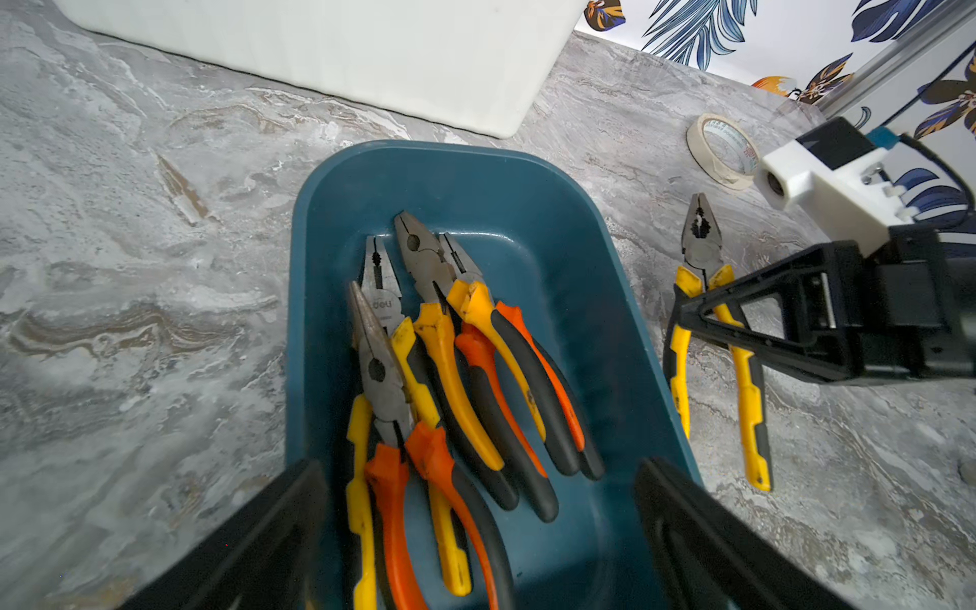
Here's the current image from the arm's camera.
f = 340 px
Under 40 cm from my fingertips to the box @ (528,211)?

yes

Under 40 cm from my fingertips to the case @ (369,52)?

yes

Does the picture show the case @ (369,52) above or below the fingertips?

above

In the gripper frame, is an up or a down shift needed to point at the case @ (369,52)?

up

